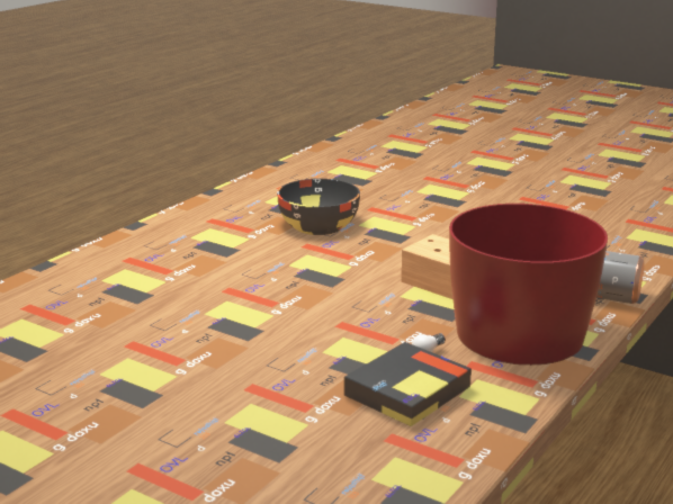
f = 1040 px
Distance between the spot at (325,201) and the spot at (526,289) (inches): 18
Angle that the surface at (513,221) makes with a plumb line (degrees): 4
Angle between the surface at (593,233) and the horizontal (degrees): 88
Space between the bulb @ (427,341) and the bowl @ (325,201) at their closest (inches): 12
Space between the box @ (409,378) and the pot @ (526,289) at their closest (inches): 2
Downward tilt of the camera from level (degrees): 23
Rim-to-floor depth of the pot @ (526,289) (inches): 4
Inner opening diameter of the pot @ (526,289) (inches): 6
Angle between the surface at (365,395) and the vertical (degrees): 0
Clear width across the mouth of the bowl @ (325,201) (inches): 4
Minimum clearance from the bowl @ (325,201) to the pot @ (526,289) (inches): 9
